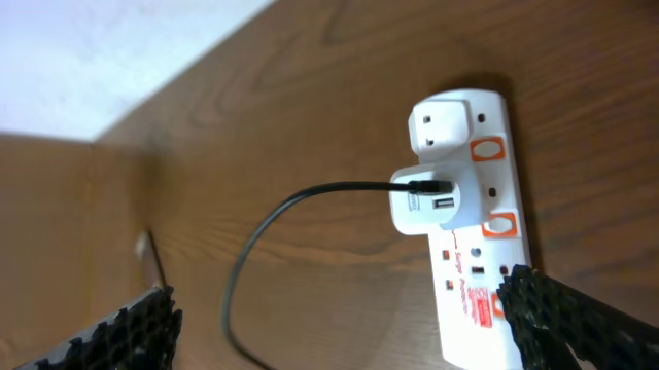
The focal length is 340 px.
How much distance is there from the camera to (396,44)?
0.319 metres

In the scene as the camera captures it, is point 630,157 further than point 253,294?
No

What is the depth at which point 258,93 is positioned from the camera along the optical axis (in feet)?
1.520

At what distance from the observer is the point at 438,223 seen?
22.9cm

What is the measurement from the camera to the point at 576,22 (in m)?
0.226

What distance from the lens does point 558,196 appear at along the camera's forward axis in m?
0.231

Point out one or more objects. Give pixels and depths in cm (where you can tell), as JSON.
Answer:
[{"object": "socket", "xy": [484, 278], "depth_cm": 23.7}, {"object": "white adapter", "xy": [427, 200], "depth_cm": 23.5}, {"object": "cable", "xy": [336, 187]}]

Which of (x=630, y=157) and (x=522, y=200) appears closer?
(x=630, y=157)

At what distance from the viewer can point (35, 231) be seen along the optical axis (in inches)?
37.66

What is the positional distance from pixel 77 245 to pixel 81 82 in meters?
0.611

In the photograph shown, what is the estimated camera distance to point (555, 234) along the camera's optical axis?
23.1 centimetres

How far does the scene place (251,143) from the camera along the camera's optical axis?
0.471 meters

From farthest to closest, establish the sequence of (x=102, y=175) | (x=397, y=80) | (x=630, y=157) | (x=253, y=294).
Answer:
(x=102, y=175) → (x=253, y=294) → (x=397, y=80) → (x=630, y=157)

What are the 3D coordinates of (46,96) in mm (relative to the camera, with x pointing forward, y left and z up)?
(705, 596, 186)

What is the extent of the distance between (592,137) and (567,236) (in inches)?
2.71

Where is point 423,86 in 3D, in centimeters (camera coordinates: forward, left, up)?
(30.0, -8.8, 8.7)

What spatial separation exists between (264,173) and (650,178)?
1.228 ft

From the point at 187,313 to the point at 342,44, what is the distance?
0.512 metres
